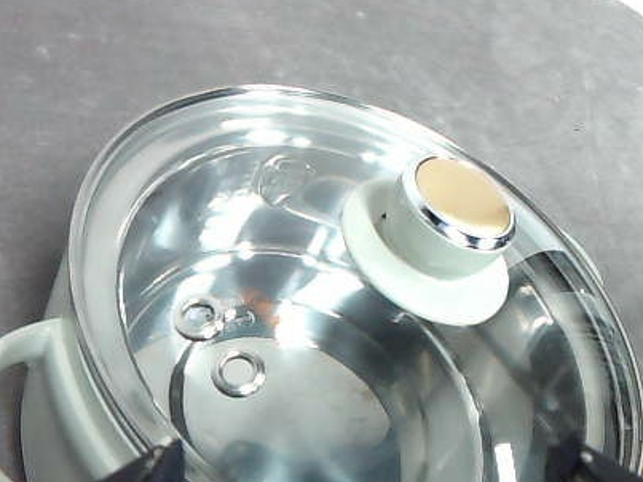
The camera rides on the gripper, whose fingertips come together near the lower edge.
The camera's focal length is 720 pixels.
**Along the direction of approach, how far does the lid at column 367, row 439 lie ahead of the tips in cm? A rough figure will do. Just the number.**
22

